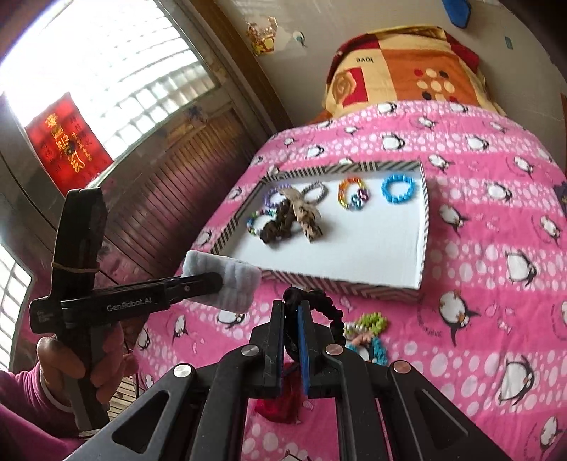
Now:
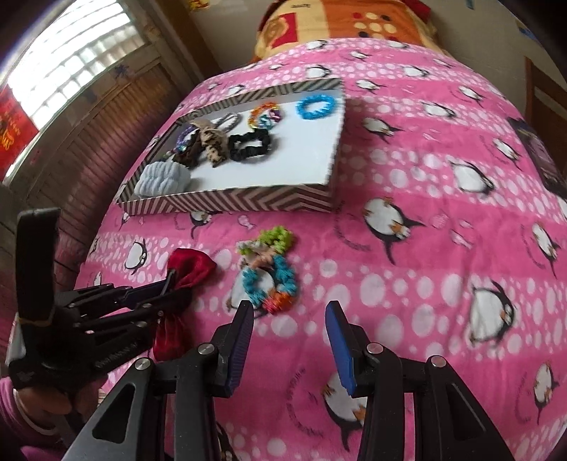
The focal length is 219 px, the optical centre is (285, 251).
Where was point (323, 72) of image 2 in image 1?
[398, 142]
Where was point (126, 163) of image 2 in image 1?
[199, 204]
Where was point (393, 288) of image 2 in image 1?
[453, 363]
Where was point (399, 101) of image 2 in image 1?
[467, 183]
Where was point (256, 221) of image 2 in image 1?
[355, 304]
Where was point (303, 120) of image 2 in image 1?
[389, 204]
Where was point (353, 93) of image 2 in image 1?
[428, 172]
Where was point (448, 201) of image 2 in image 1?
[500, 292]
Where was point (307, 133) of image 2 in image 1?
[395, 222]
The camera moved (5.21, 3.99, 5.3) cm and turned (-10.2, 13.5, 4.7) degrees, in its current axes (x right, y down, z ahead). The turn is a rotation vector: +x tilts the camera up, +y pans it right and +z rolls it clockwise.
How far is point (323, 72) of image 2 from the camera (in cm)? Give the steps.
Same point in image 1: (398, 142)
Lens distortion: too large to triangulate
Depth ≈ 31.5 cm
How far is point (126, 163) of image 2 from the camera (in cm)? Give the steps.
Same point in image 1: (199, 204)
Lens distortion: too large to triangulate
Depth ≈ 48.3 cm
